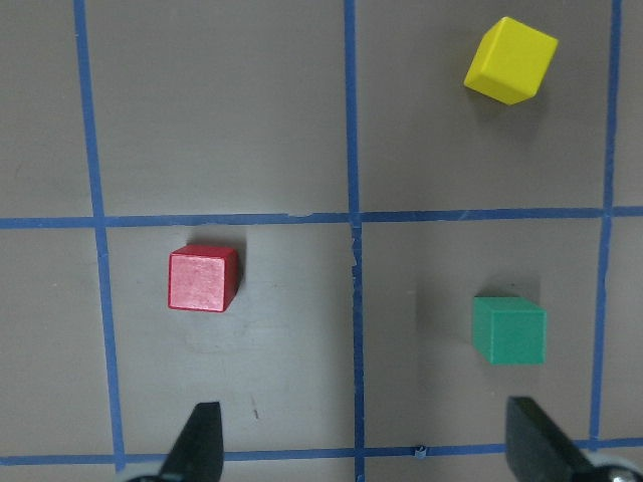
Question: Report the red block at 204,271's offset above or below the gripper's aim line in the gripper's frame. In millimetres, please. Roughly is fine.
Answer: 7 up

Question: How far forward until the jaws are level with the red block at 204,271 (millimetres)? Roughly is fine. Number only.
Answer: 234

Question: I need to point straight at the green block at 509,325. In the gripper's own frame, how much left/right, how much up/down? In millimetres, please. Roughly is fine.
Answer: 147 right / 42 down

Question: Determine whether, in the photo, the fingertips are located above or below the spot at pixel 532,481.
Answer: Above

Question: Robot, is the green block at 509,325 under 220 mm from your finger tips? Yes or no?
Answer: No

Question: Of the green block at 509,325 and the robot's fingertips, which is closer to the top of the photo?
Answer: The green block at 509,325

